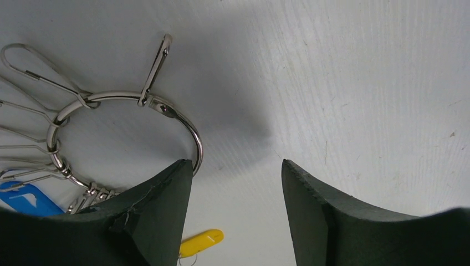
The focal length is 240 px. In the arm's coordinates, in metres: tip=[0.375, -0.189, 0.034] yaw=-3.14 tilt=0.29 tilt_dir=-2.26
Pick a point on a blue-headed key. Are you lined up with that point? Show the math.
Blue-headed key: pixel (24, 197)
Going straight down, the gripper lands at: (231, 147)
Gap right in the image ≈ -0.137 m
Gap up in the image ≈ -0.022 m
Image right, in the arm's axes = (cos(yaw), sin(yaw)) = (cos(-3.14), sin(-3.14)) = (-1.000, -0.002)
Image up, in the arm's axes = (-sin(yaw), cos(yaw)) = (0.002, -1.000)
Move = gap right · image right + gap up · image up = -0.137 · (-1.000, -0.002) + (-0.022) · (0.002, -1.000) = (0.137, 0.022) m
Goal = tip + move = (0.375, -0.189) + (0.137, 0.022) = (0.512, -0.167) m
Length of the move = √(0.137² + 0.022²) = 0.139 m
Lined up (within 0.02 m)? 0.139 ≥ 0.02, so no
